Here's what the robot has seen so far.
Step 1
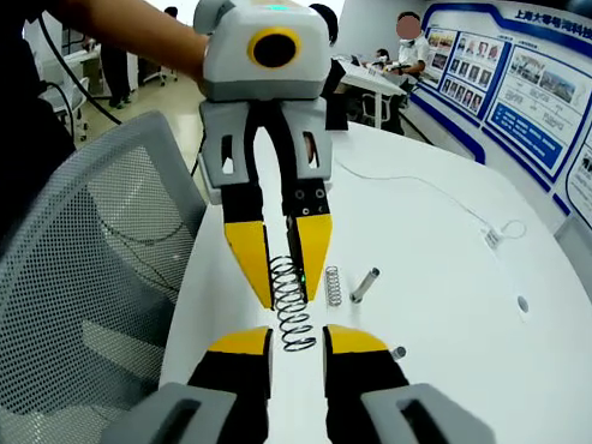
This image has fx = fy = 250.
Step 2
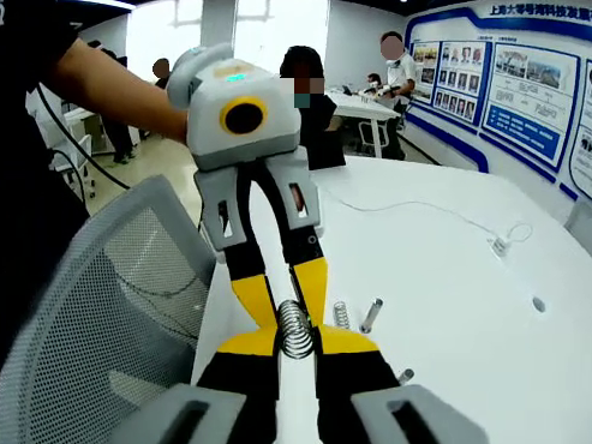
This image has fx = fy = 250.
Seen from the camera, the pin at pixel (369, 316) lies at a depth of 0.28 m.
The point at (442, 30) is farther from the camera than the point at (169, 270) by 2.07 m.
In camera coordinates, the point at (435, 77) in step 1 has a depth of 2.99 m.
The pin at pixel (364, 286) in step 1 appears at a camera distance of 0.28 m.
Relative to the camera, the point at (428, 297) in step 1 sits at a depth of 0.32 m.
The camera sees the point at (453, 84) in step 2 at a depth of 2.51 m.
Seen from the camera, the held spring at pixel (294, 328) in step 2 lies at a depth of 0.12 m.
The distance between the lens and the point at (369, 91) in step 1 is 2.10 m.
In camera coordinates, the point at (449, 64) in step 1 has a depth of 2.60 m.
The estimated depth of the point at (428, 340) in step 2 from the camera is 0.28 m.
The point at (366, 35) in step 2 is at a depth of 3.55 m.
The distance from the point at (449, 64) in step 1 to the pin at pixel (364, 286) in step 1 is 3.91 m.
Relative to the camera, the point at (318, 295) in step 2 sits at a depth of 0.14 m.
